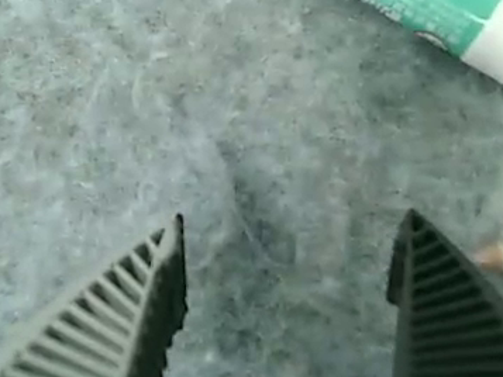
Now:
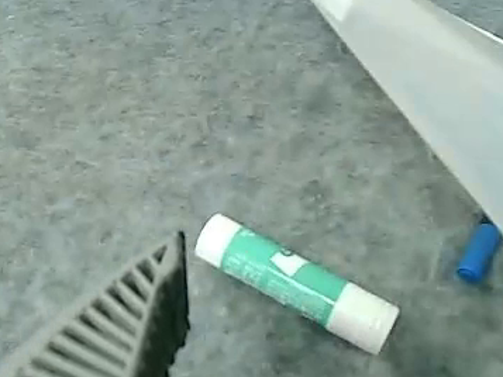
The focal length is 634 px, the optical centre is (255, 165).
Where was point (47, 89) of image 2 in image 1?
out of view
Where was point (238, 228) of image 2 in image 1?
out of view
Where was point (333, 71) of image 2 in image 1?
out of view
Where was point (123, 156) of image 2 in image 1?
out of view
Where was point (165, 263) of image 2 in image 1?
on the gripper
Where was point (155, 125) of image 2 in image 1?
out of view
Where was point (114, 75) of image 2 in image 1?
out of view
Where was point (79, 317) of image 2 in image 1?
on the gripper
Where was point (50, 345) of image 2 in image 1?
on the gripper
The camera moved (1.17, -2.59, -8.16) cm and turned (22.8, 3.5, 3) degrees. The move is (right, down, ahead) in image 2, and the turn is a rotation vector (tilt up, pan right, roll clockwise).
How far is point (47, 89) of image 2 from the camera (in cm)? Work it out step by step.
Match in image 1: out of view, so can't triangulate
Depth by eye: about 30.0 cm
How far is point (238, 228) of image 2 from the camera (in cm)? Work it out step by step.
Match in image 1: out of view, so can't triangulate
Depth by eye: about 23.6 cm
